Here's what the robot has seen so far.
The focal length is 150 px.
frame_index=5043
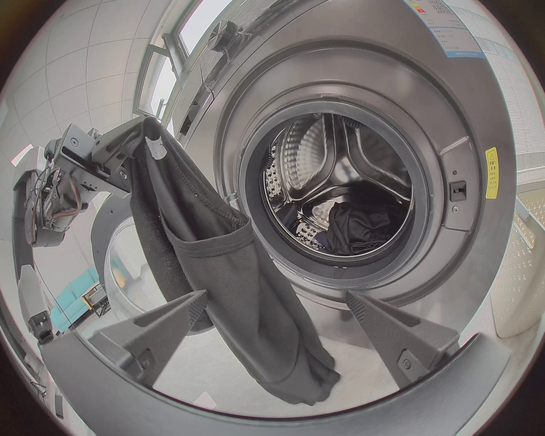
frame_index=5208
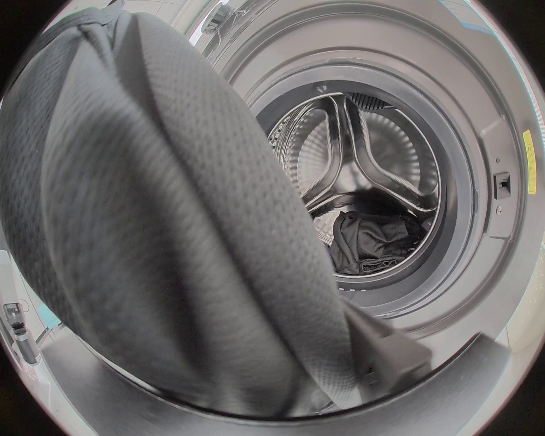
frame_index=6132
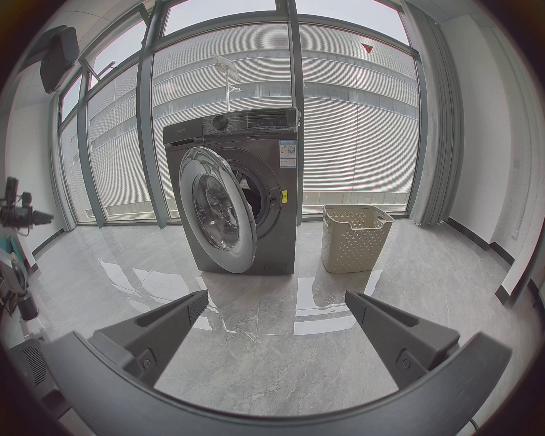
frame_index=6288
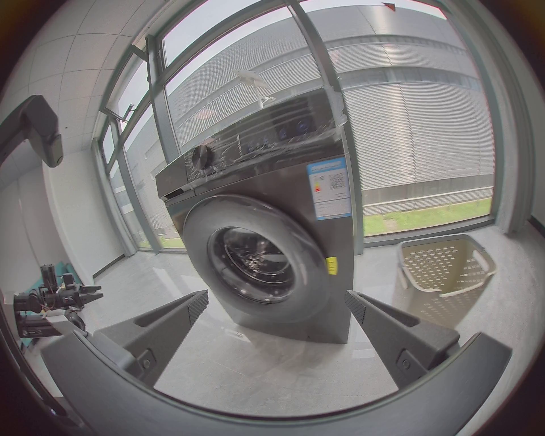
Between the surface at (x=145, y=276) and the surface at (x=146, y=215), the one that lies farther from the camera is the surface at (x=146, y=215).
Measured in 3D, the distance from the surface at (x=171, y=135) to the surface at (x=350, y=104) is 156.2 centimeters.
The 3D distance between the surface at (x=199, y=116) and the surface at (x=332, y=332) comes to 169.1 centimeters.
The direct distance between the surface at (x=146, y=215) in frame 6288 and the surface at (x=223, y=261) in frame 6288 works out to 246.9 centimeters.
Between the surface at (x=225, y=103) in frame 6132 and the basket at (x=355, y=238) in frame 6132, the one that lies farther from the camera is the surface at (x=225, y=103) in frame 6132.
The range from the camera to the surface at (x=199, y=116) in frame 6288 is 105.2 centimeters.
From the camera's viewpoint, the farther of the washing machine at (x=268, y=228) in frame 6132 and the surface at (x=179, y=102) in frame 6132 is the surface at (x=179, y=102) in frame 6132.
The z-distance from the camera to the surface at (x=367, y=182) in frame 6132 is 135.7 centimeters.
